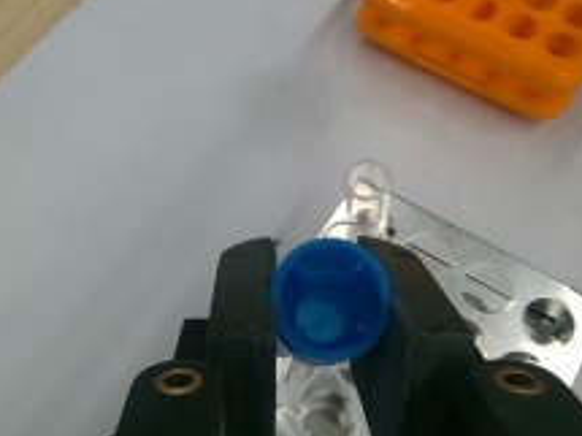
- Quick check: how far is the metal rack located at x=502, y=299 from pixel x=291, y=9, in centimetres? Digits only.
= 23.8
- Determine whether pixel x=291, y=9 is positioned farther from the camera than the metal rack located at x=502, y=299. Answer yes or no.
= Yes.
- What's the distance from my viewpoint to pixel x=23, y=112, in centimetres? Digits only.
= 33.7
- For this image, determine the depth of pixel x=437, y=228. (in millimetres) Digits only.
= 225
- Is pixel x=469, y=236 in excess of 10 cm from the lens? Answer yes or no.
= Yes.
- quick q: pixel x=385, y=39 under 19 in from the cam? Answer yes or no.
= Yes.
